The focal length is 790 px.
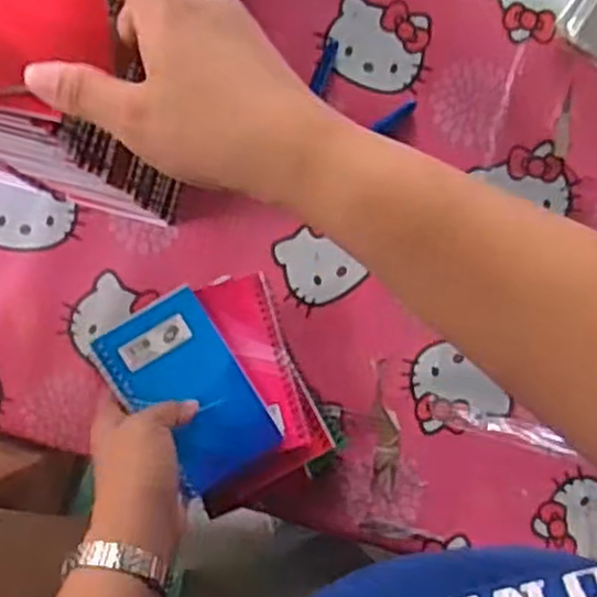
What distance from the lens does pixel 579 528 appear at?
0.61 metres

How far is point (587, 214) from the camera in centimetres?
61.7

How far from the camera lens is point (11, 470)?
55.3cm

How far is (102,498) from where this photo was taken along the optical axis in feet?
1.61

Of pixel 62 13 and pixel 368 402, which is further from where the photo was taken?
pixel 368 402

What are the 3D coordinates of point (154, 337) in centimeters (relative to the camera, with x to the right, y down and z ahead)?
(-10.1, 2.8, 57.0)

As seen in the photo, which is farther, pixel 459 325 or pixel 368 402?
pixel 368 402

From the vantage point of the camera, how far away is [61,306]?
63.8cm

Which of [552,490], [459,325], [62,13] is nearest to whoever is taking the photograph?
[459,325]

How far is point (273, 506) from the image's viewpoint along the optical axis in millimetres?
610

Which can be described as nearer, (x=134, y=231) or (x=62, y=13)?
(x=62, y=13)

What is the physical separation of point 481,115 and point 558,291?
370 mm

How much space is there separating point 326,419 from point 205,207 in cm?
19.1

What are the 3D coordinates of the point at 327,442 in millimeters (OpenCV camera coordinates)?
(23, 108, 591)

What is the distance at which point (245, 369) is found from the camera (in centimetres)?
57.6

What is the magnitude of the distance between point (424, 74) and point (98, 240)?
291 millimetres

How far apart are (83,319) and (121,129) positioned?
1.108 feet

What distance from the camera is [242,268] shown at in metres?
0.63

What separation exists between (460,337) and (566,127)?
37.7 cm

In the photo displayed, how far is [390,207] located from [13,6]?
0.656 ft

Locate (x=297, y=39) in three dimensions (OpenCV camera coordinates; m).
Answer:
(0.001, -0.205, 0.635)

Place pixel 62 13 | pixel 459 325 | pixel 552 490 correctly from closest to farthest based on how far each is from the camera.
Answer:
pixel 459 325, pixel 62 13, pixel 552 490

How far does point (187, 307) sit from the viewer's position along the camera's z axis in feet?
1.90
